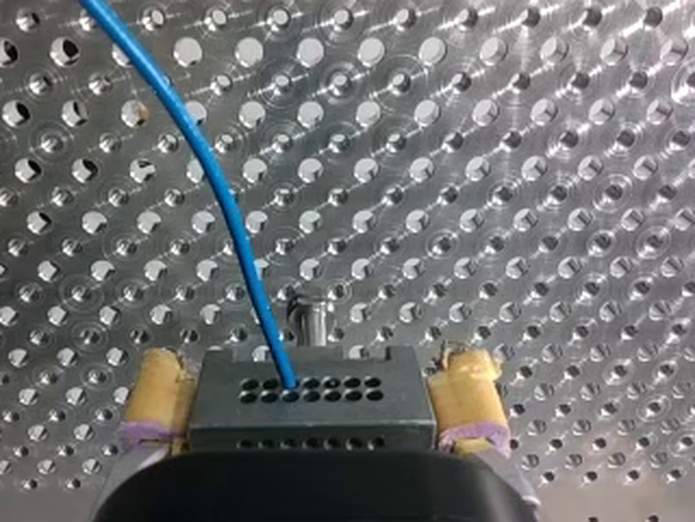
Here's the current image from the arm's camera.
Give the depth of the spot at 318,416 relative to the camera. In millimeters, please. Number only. 102
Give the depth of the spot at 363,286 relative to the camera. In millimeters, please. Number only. 261
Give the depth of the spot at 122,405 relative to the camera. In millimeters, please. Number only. 278
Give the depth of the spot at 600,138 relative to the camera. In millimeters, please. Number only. 241
